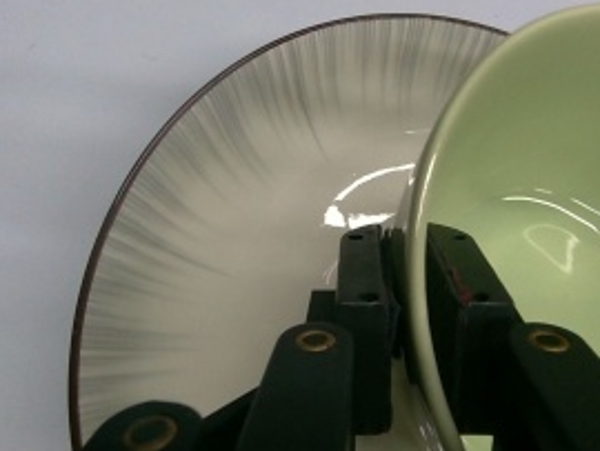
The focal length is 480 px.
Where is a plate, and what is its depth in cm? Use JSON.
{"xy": [274, 165], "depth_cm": 13.7}
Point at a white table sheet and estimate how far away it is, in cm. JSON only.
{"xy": [107, 45], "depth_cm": 14.1}
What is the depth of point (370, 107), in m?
0.148
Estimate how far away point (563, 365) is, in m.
0.065
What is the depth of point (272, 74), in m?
0.126
